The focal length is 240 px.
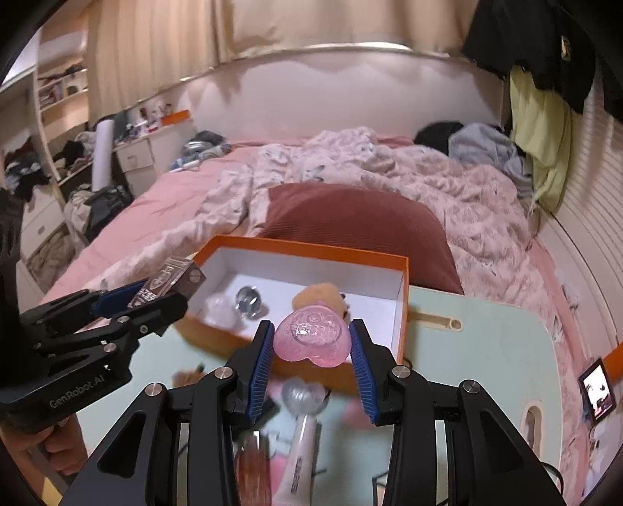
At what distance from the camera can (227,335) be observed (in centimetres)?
18.4

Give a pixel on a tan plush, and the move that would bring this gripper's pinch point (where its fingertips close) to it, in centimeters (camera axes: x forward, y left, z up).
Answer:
(317,296), offset (12.4, -0.5, 0.0)

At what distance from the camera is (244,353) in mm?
87

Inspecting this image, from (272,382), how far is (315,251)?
145mm

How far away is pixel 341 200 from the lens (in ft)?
1.099

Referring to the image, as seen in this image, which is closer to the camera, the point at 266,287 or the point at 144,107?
the point at 266,287

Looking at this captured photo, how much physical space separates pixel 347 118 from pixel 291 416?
124.5 centimetres

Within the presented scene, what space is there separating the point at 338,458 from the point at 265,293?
0.685 ft

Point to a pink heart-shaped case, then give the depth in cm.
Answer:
(312,337), 11.2 cm

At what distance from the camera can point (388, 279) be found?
24.7cm

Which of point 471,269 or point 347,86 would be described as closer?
point 471,269

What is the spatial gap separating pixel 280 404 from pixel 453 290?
0.826 feet

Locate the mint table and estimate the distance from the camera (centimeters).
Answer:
[487, 374], 17.6 centimeters

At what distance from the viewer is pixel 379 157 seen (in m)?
0.718

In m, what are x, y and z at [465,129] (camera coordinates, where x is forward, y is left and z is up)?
(0.734, -0.647, 0.564)

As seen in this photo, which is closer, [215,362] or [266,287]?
[215,362]

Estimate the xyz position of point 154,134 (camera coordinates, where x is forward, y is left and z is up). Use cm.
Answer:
(97.9, 89.0, 71.9)

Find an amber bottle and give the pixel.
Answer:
(253,471)

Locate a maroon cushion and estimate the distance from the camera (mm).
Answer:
(351, 213), 316 mm

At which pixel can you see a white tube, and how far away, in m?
(300, 448), 0.145 m

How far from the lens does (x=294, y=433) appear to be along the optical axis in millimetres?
161

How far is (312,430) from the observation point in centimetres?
16.3

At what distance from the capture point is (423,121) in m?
0.923
